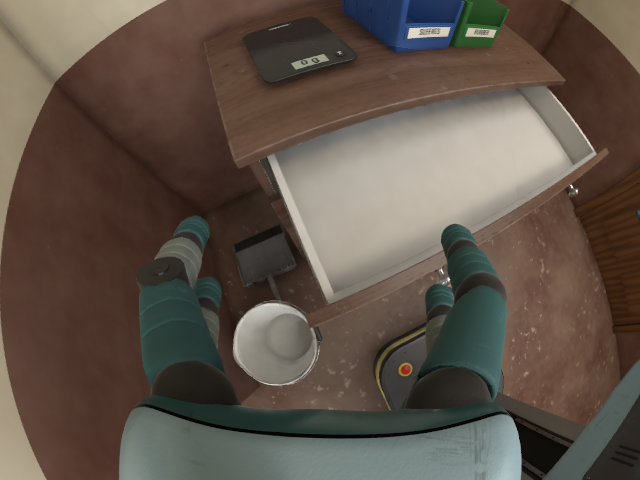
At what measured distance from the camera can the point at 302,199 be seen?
460 mm

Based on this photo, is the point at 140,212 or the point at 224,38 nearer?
the point at 224,38

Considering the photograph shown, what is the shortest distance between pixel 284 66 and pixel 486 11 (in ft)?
1.703

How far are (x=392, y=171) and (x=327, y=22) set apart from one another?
1.248 ft

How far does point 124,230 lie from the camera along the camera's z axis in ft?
1.731

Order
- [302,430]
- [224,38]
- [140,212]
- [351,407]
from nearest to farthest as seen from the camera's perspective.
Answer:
[302,430] → [224,38] → [140,212] → [351,407]

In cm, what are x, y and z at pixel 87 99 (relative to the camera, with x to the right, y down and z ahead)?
(-62.2, -37.6, 39.4)

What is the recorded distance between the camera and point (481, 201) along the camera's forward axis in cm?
43.7

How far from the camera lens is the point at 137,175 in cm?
66.6

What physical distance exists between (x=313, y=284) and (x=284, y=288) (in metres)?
0.126

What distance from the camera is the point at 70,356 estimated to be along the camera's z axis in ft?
0.771

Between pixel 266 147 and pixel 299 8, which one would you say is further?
pixel 299 8

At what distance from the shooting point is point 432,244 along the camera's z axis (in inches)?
16.57

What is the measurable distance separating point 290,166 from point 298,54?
21.9cm

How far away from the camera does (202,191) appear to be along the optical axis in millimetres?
1035

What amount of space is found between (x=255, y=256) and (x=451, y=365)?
1.114 m

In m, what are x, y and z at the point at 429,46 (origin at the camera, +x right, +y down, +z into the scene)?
(0.219, -0.387, 0.369)

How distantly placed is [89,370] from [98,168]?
49.4cm

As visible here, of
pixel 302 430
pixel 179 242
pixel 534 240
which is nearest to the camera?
pixel 302 430

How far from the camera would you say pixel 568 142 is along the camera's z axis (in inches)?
17.22

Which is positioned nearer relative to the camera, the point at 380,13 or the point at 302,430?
the point at 302,430

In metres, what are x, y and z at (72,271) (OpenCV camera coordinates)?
(-0.467, 0.059, 0.311)

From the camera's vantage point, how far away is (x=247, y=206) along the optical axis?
1.186 meters
